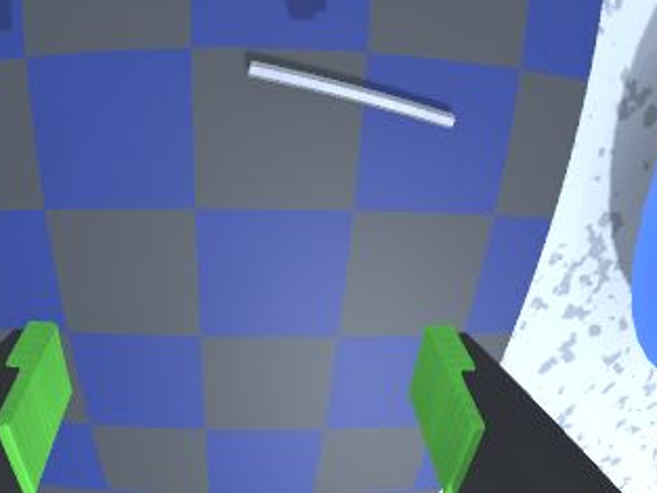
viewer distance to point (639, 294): 18.6 cm
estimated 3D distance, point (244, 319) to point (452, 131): 10.1 cm
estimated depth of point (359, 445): 23.5 cm
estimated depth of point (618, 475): 29.2 cm
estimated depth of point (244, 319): 19.3 cm
